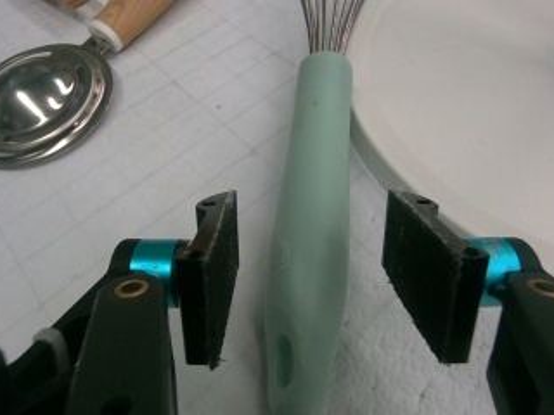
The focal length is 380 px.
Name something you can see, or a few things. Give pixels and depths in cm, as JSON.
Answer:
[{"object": "mint-green handle", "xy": [309, 208], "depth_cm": 9.1}]

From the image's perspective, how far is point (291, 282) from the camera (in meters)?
0.083

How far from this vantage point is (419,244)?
0.081 meters

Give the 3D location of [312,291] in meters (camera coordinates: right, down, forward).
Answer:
(0.008, 0.018, 0.082)

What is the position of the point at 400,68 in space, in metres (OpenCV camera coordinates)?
(0.054, -0.060, 0.163)

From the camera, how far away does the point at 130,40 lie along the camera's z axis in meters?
0.191

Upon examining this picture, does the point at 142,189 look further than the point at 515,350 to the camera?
Yes

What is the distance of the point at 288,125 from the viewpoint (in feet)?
0.536

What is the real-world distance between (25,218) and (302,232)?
0.390ft

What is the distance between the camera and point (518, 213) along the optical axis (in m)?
0.126

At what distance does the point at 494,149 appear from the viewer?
139mm

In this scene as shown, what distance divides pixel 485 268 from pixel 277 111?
0.394 feet

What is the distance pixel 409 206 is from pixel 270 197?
0.222 ft

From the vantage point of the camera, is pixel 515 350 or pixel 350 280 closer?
pixel 515 350

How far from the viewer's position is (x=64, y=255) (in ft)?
0.448

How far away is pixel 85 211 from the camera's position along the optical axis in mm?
146

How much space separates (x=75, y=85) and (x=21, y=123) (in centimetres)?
2.8

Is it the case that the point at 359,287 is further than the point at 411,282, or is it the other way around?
the point at 359,287
